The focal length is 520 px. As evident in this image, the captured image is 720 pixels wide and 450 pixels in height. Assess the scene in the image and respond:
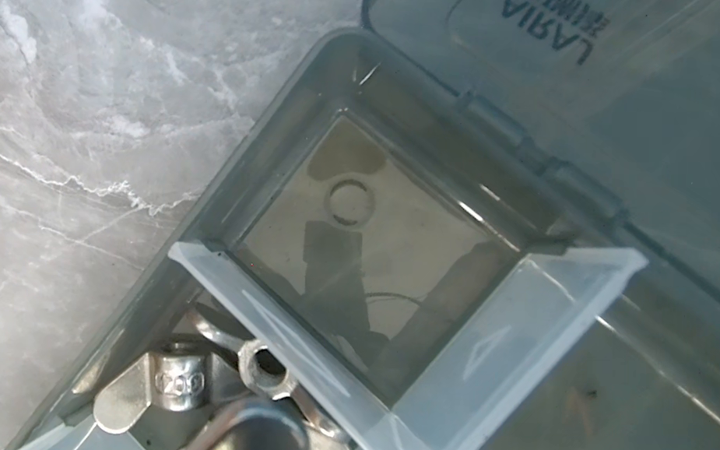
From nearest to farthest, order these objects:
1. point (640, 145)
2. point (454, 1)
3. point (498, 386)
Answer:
point (498, 386) → point (454, 1) → point (640, 145)

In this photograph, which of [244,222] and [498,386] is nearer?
[498,386]

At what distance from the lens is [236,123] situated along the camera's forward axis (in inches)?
6.86

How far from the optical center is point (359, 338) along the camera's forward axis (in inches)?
6.82

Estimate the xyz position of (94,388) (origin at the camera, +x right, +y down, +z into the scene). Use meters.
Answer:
(-0.079, 0.047, 0.143)

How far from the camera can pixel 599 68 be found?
0.161m

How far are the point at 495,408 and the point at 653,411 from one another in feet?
0.262

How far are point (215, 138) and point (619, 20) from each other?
116mm

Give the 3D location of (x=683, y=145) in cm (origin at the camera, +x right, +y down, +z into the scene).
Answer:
(8.5, -2.1, 18.1)

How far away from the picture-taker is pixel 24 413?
6.54 inches

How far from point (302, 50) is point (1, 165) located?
0.386 feet

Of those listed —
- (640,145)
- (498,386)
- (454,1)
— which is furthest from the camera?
(640,145)

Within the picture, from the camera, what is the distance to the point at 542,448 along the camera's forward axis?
17.5 centimetres

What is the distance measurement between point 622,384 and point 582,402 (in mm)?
11

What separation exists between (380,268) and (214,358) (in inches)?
2.29

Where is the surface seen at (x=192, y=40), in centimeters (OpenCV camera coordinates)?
(-5.8, -6.1, 17.4)

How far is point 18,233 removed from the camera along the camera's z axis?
0.168 meters

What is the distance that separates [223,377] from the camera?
0.157m

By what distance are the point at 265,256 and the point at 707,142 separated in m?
0.127

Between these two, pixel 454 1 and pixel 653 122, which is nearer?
pixel 454 1

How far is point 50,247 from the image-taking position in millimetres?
168

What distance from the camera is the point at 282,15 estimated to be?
0.579ft

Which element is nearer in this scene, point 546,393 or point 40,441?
point 40,441
